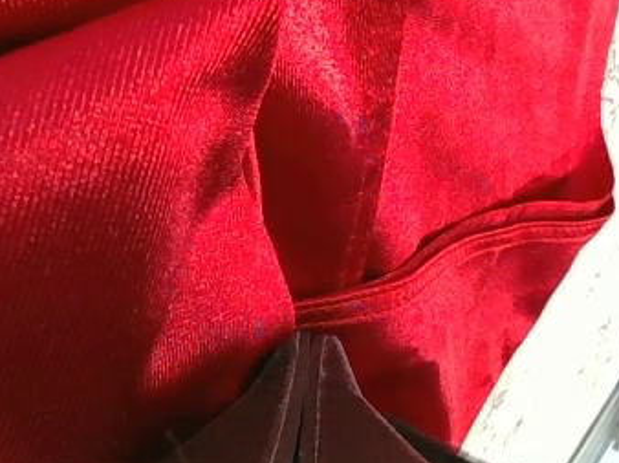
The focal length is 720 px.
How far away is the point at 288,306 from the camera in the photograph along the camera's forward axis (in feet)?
0.444

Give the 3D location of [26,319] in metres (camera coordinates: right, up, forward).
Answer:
(-0.032, -0.010, 0.082)

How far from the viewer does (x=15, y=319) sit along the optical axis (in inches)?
3.18

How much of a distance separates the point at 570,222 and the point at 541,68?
0.200ft

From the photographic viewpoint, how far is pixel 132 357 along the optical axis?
0.095 metres

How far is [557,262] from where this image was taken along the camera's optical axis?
0.813 ft

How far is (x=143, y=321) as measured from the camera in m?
0.093

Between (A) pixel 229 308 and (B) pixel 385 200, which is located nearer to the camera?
(A) pixel 229 308

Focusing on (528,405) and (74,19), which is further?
(528,405)

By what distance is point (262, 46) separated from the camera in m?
0.094

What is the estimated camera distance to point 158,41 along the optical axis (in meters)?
0.083

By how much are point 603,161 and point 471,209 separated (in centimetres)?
9.6

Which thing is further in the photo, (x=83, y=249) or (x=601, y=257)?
(x=601, y=257)

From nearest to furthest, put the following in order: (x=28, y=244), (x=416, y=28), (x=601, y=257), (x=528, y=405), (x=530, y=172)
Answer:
(x=28, y=244), (x=416, y=28), (x=530, y=172), (x=528, y=405), (x=601, y=257)

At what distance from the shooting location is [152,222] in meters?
0.087

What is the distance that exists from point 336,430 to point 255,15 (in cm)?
5.3

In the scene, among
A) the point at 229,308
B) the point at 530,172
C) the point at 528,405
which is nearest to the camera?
the point at 229,308

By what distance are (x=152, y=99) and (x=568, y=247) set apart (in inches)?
7.74

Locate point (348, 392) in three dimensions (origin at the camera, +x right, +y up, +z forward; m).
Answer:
(0.006, -0.024, 0.106)

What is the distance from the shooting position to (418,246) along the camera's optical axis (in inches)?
7.13

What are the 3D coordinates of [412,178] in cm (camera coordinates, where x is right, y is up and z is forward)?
(2.5, 1.3, 17.1)

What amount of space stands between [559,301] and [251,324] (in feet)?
0.848

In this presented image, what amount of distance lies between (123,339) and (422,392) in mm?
116
